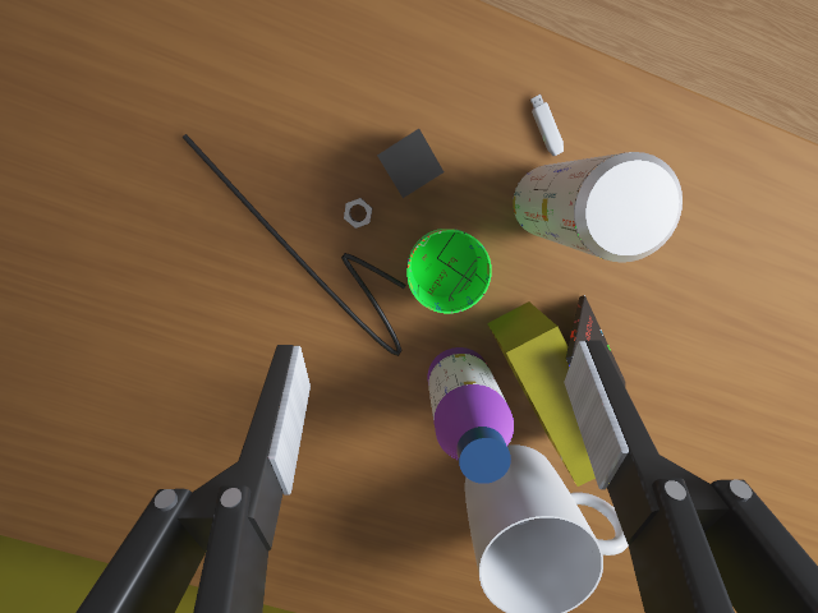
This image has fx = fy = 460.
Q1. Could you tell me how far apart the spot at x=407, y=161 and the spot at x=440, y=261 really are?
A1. 0.081 meters

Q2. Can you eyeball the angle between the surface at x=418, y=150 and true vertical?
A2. 90 deg

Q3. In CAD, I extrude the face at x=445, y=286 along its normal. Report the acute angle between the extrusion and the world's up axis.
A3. 0 deg

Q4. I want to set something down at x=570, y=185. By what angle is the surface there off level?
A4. 90 deg

